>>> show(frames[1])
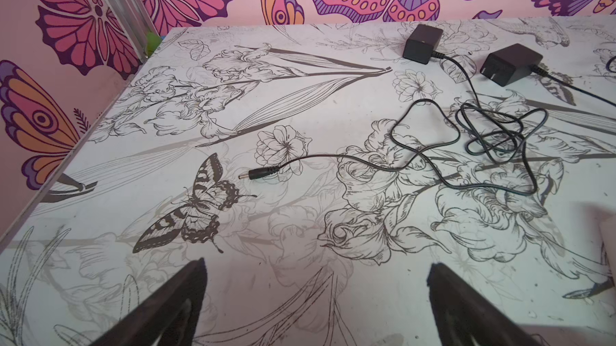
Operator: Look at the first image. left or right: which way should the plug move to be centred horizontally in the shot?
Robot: Left
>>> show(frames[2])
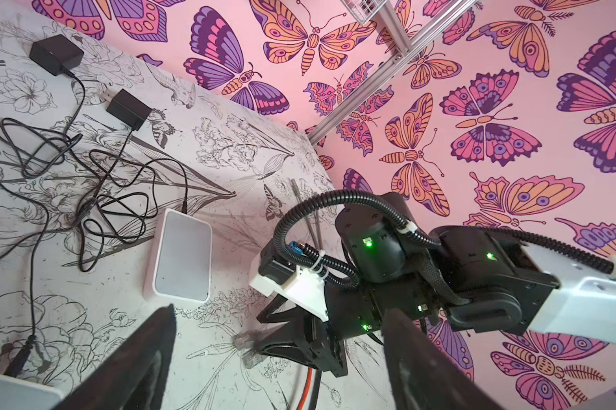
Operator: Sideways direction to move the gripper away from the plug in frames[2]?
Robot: Right
